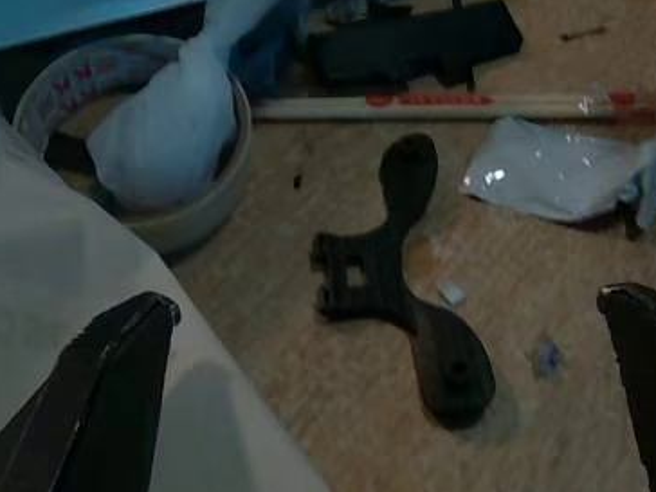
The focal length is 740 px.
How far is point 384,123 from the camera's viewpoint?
0.286 m

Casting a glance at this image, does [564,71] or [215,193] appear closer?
[215,193]

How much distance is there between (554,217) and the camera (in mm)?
248

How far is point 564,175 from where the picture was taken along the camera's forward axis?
0.255 meters

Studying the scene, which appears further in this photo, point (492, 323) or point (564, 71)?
point (564, 71)

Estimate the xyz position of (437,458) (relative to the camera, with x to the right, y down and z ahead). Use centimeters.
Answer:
(2.9, 5.7, 20.4)

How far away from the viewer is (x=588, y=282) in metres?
0.233

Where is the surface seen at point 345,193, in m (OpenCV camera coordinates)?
(0.006, -0.019, 0.266)

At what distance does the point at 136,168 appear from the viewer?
0.241 m

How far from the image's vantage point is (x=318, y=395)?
220 mm

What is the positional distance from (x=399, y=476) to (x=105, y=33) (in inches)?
7.39

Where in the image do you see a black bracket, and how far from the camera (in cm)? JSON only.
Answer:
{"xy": [386, 267], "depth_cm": 24.1}

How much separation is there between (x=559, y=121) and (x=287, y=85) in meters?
0.108

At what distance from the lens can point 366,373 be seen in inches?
8.75

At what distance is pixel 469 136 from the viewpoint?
0.910 ft

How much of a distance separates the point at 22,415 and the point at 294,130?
0.722 ft

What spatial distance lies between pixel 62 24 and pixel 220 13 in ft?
0.189
